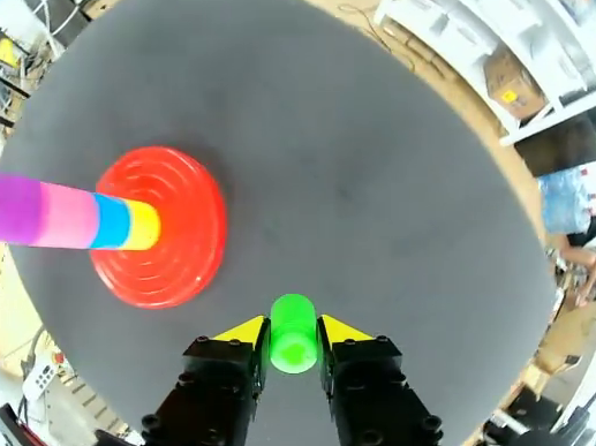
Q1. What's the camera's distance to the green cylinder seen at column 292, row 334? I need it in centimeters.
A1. about 10 centimeters

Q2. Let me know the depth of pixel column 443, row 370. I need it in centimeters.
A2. about 24 centimeters

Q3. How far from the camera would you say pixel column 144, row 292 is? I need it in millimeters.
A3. about 205 millimeters

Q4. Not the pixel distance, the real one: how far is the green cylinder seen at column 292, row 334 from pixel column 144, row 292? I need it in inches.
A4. about 7 inches

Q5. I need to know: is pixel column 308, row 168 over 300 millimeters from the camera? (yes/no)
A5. no

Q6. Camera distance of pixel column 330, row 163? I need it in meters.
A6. about 0.25 meters

